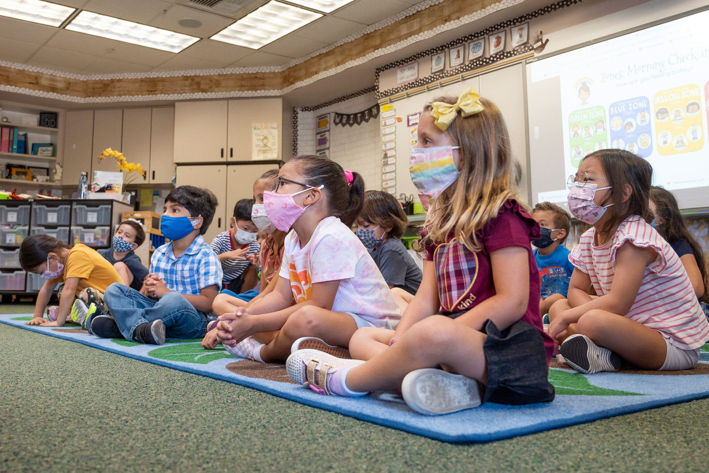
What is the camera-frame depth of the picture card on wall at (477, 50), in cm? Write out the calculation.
Opposite edges: (484, 38), (468, 60)
Actual size across the view ≈ 23.3 cm
Size in pixels = √((484 − 468)² + (60 − 38)²) = 27 px
Focal length ≈ 540 px
Distance = focal length × actual size ÷ size in pixels = 540 × 23.3 ÷ 27 = 466.0 cm
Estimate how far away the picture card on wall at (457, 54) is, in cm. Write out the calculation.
Opposite edges: (456, 46), (456, 66)
Actual size across the view ≈ 17.8 cm
Size in pixels = 66 − 46 = 20 px
Distance = focal length × actual size ÷ size in pixels = 540 × 17.8 ÷ 20 = 480.6 cm
